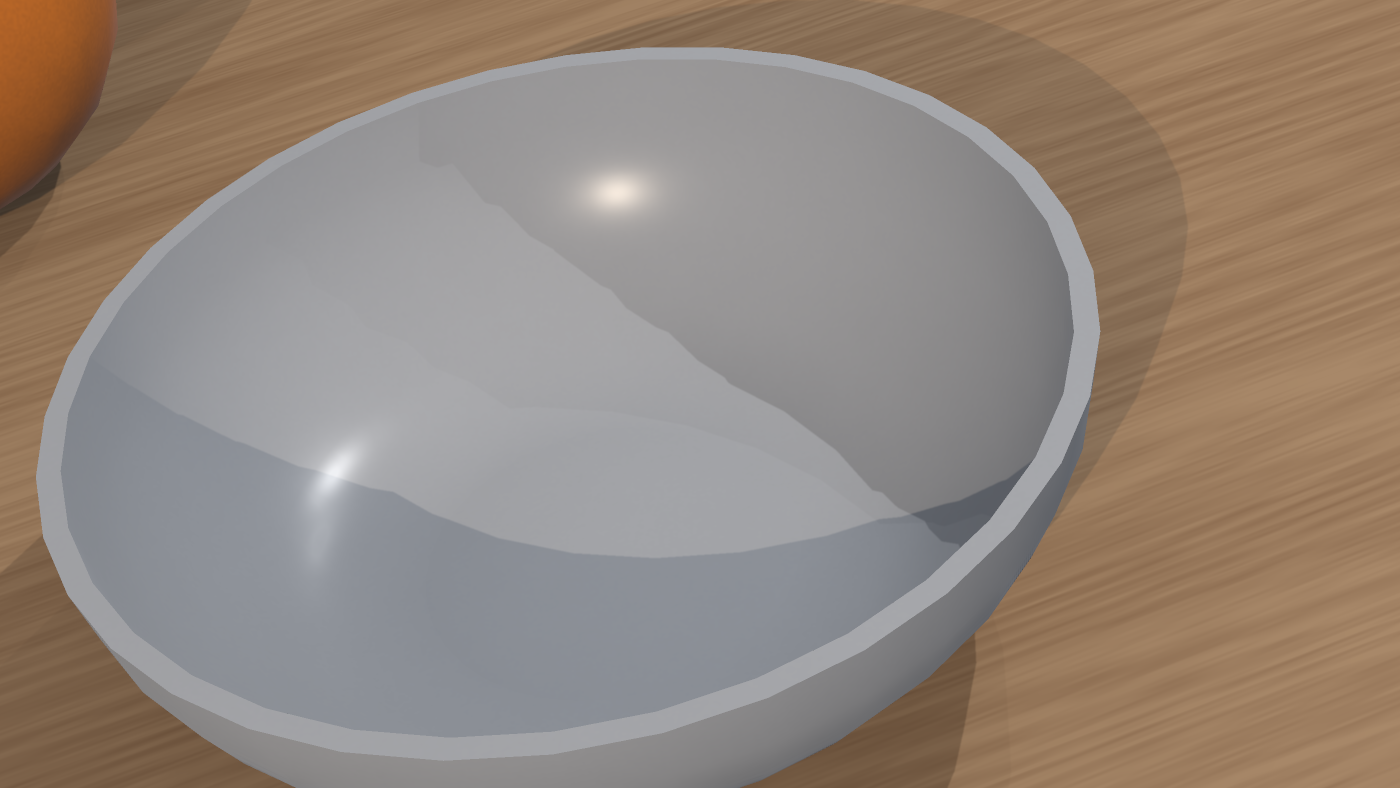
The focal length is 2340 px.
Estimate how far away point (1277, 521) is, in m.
0.299
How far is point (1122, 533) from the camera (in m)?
0.301
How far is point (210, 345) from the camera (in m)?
0.316
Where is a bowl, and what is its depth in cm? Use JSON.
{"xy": [576, 425], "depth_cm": 32.7}
